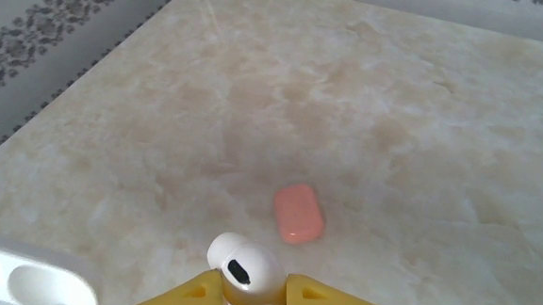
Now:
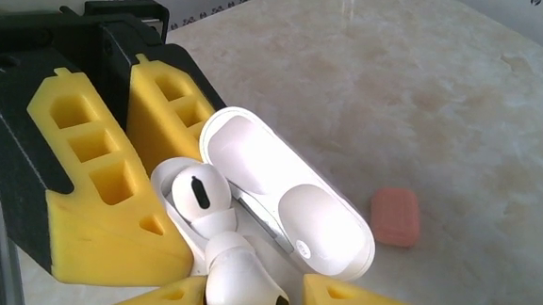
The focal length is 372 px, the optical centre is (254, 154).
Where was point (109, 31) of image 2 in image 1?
moved
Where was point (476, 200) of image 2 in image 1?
[364, 167]
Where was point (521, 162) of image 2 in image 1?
[390, 116]
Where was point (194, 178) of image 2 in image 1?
out of view
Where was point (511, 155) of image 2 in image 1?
[380, 113]
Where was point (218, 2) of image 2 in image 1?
[79, 66]
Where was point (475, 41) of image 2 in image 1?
[321, 20]
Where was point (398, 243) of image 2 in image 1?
[307, 238]
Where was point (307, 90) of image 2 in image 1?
[186, 123]
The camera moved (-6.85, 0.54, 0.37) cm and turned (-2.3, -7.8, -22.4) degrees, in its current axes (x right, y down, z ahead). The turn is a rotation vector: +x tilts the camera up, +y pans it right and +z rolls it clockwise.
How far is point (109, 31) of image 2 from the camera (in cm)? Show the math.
In image 1: it moved, so can't triangulate
Depth ≈ 12.4 cm
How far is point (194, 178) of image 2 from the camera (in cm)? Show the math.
In image 1: out of view, so can't triangulate
Depth ≈ 9.5 cm
